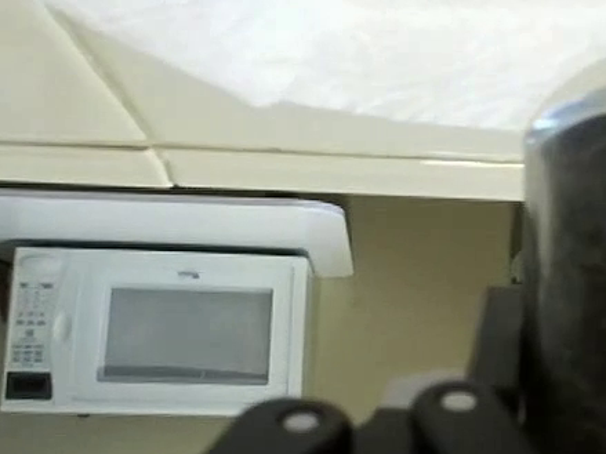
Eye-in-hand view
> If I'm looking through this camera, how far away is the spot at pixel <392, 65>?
About 10.1 inches.
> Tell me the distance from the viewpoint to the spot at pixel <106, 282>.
About 70.4 inches.
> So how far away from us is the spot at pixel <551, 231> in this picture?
About 5.3 inches.
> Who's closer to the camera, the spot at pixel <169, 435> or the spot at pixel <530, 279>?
The spot at pixel <530, 279>.
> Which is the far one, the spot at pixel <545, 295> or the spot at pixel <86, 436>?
The spot at pixel <86, 436>.
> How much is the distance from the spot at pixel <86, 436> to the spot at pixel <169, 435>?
About 6.3 inches.
